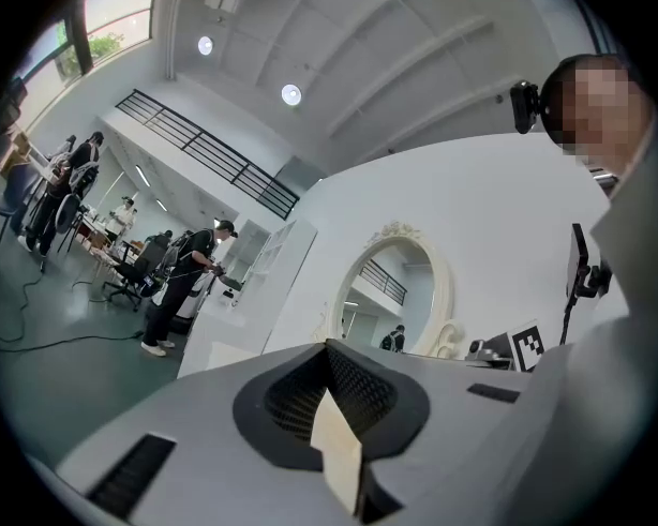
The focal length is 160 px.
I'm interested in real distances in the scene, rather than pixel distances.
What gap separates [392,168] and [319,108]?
431.3cm

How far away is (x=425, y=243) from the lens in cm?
56.0

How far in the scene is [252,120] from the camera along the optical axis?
3.367 meters

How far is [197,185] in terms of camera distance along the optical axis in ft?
8.520

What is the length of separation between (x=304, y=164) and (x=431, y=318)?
17.173 ft

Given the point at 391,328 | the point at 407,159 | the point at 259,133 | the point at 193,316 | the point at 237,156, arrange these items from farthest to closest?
the point at 259,133, the point at 237,156, the point at 193,316, the point at 407,159, the point at 391,328

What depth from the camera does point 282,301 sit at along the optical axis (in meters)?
1.388

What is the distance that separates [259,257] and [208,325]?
1.120 m

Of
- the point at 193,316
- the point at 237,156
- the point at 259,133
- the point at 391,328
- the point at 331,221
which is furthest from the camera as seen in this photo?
the point at 259,133

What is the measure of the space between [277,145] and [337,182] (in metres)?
3.148

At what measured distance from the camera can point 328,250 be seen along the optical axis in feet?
4.221

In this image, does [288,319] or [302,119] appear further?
[302,119]

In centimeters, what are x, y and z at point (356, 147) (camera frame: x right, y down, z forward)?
(85.3, -361.4, 434.9)

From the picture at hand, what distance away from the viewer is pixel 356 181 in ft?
5.361

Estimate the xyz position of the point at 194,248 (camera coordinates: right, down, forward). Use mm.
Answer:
(-1339, -143, 1336)

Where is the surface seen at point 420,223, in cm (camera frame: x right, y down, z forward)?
(44.5, -19.2, 71.2)

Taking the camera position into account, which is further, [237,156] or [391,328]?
[237,156]

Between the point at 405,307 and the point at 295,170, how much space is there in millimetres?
5405

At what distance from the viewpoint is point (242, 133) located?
10.592ft

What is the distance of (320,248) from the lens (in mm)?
1416

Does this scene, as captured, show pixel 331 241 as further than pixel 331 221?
No

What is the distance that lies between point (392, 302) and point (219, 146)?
4710 millimetres

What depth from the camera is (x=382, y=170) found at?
1309 millimetres
